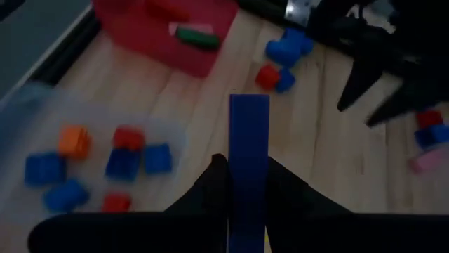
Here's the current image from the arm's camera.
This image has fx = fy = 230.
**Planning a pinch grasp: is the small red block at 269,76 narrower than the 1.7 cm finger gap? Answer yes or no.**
no

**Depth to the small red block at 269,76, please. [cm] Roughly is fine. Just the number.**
36

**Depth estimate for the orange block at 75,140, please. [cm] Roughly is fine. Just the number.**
25

